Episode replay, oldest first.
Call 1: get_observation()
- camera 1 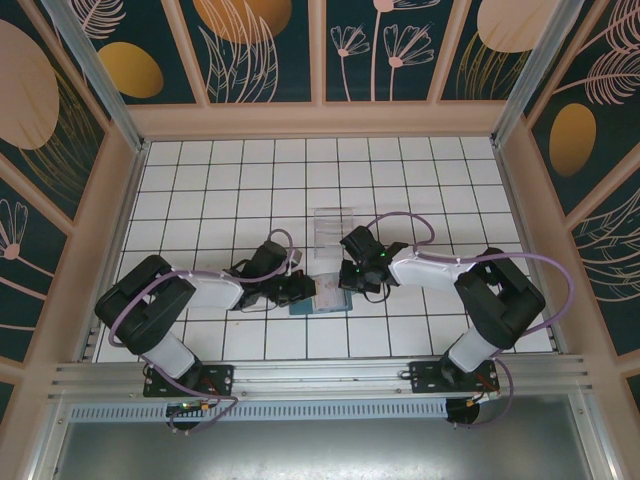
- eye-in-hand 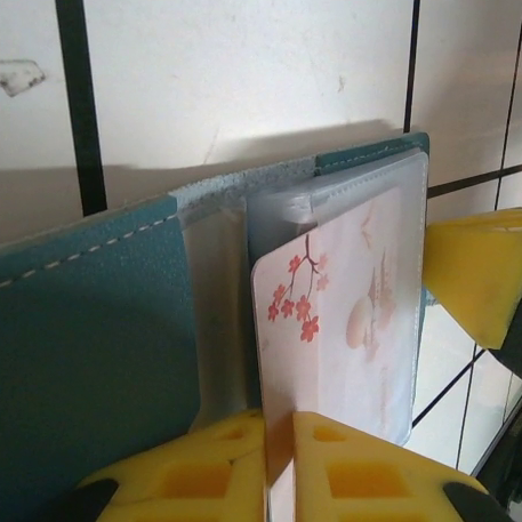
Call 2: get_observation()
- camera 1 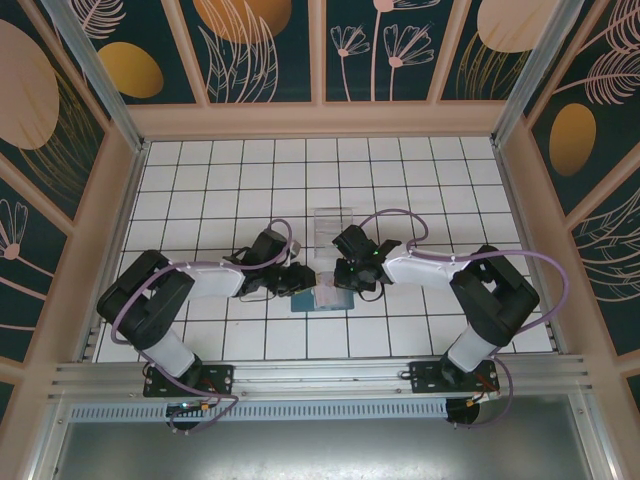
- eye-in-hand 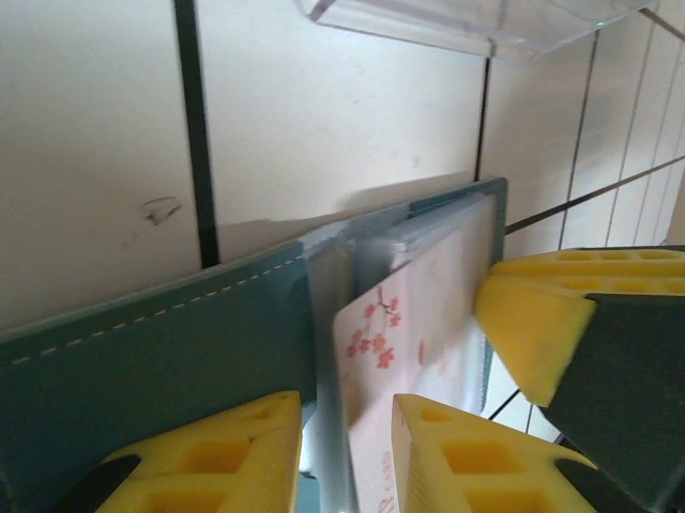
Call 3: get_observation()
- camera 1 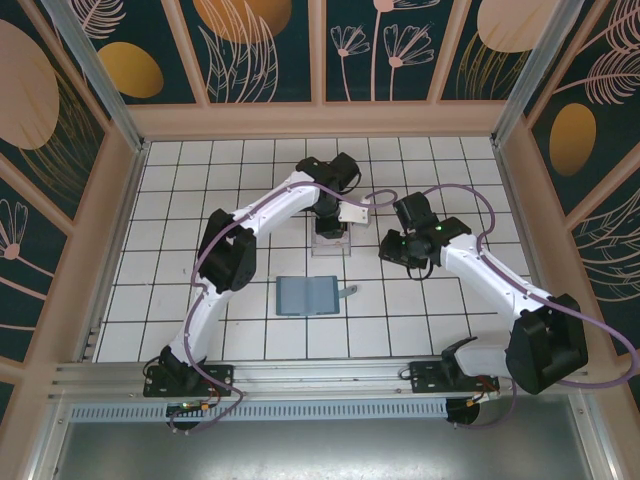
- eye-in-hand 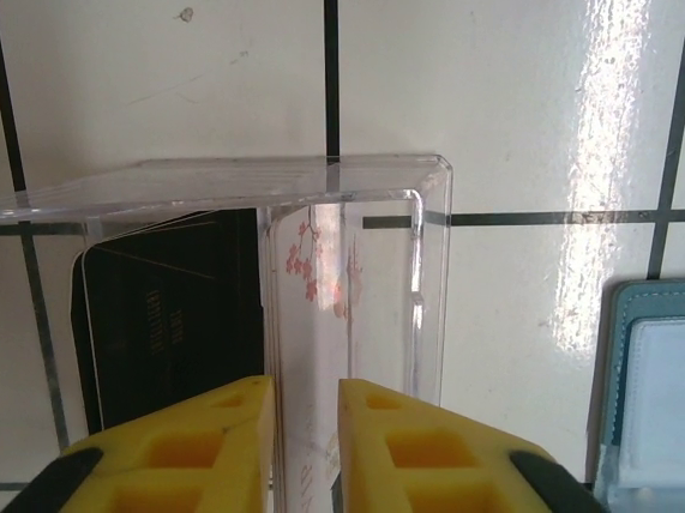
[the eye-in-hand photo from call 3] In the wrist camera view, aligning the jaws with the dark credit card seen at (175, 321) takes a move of 0.030 m to the left and 0.004 m up.
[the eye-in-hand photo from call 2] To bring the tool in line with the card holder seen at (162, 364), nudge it left.
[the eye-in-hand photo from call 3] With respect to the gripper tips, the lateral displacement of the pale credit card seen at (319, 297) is 0.004 m to the right.
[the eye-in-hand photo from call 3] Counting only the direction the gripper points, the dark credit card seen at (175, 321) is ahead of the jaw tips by 0.019 m.
